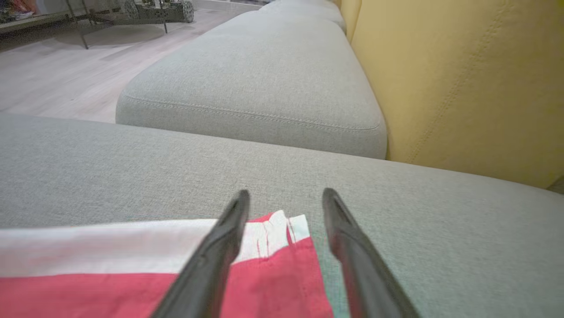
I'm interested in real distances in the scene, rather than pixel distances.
Next, the distance between the spot at pixel (324, 109) and the spot at pixel (102, 60).
about 65.5 inches

Which lies at the greater depth: the spot at pixel (53, 210) or the spot at pixel (198, 81)?
the spot at pixel (198, 81)

The spot at pixel (283, 114) — depth?
about 15.8 inches

How much is the distance from the spot at pixel (283, 114) to the spot at pixel (42, 157)?
about 12.7 inches

In terms of distance to the camera, which is greater: the spot at pixel (502, 192) or the spot at pixel (324, 109)?
the spot at pixel (324, 109)

